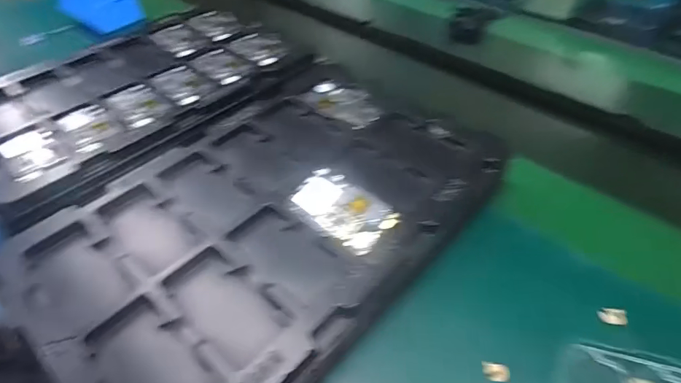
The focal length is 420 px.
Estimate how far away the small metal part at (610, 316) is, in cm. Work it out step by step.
Edges: (597, 315), (627, 318)
Physical span ≈ 3.3 cm
Apparent span = √((627 - 597)² + (318 - 315)²) = 30 px
Depth = focal length · physical span / apparent span = 420 · 3.3 / 30 = 46.2 cm
